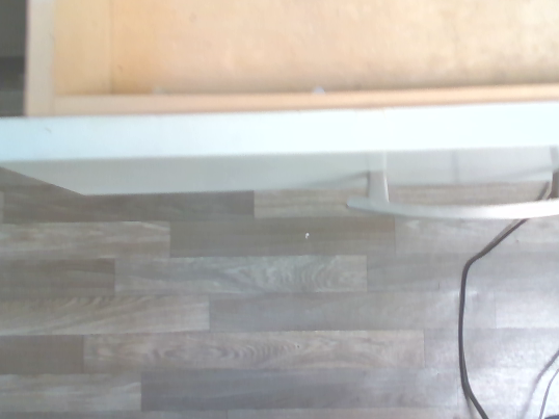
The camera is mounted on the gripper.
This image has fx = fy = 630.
(1) How do point x=531, y=90 and point x=48, y=215 compare, which is closer to the camera?
Solution: Point x=531, y=90, it seems.
(2) At which pixel can you see the handle, and how far away, in centimeters?
Solution: x=472, y=211, 34.0 centimeters
